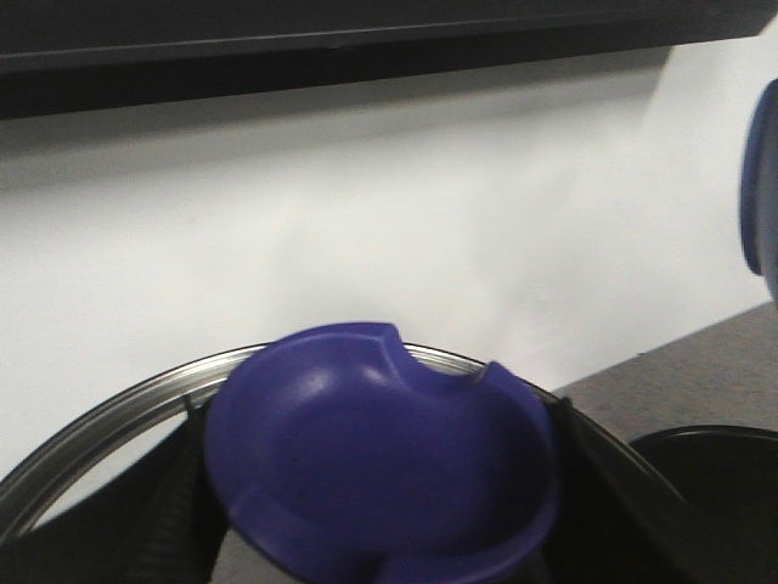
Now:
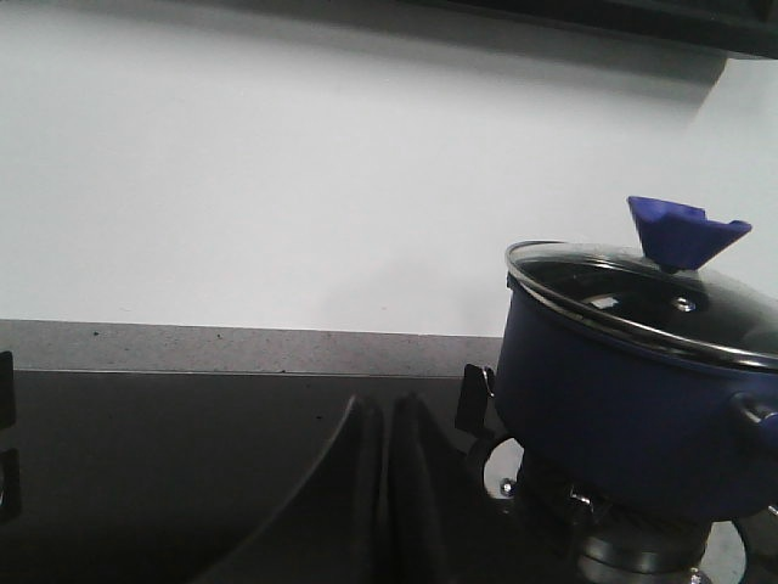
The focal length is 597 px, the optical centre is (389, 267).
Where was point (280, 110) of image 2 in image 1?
[113, 278]
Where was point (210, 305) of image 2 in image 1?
hidden
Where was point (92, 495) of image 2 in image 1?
out of view
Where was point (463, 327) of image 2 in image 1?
hidden
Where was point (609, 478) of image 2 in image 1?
out of view
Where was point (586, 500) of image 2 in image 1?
out of view
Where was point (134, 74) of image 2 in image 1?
out of view
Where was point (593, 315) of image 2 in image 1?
out of view
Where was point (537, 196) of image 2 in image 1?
[487, 261]
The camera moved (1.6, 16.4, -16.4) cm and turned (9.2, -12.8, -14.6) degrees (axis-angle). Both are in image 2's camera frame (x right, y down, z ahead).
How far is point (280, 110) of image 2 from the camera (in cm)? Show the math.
Match in image 1: (113, 278)
Lens distortion: small
Corrected for the turn = (113, 278) rotated by (-9.2, 12.8, 14.6) degrees = (253, 320)
Disparity in y = 320 - 110 = 210 px
Pixels from centre = 320 - 267 = 53 px
Depth = (focal length × move down - pixels from centre × move ahead) / disparity = (597 × 16.4 - 53 × (-16.4)) / 210 = (9790.8 - (-869.2)) / 210 = 10660 / 210 = 50.8 cm
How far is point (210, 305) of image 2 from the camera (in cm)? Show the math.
Match in image 1: hidden, so can't triangulate
Depth by eye ≈ 55.5 cm
